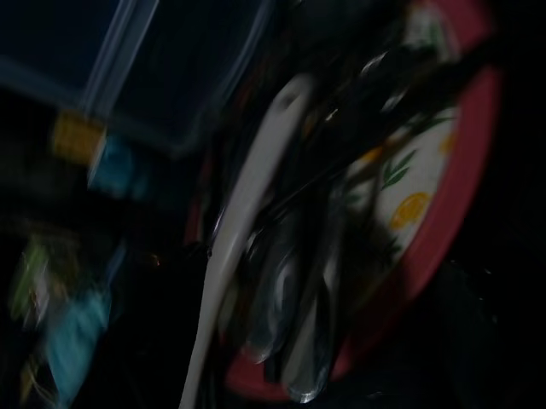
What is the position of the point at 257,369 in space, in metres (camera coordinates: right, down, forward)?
(-0.007, 0.061, 0.128)

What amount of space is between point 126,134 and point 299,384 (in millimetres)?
322

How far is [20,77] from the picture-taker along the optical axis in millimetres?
298

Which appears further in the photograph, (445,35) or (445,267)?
(445,35)

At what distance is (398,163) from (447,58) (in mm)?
39

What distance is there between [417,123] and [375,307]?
57 millimetres

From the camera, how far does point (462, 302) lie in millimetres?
81

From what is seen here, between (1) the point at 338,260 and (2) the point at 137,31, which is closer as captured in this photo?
(1) the point at 338,260

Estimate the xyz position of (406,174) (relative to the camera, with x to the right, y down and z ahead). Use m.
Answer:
(0.044, -0.010, 0.116)

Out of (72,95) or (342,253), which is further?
(72,95)

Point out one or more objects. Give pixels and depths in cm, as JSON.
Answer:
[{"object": "red-rimmed plate", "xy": [444, 247], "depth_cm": 9.3}, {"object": "long white spoon", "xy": [248, 196], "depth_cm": 9.5}]

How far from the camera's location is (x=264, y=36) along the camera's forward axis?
1.020ft

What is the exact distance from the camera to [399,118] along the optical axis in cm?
10.1

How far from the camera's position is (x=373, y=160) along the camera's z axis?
0.351 feet

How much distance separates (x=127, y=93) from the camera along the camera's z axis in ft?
1.050

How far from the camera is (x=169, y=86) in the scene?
33.6cm

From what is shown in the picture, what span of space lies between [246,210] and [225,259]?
0.047ft

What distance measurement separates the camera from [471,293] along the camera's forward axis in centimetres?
8.0
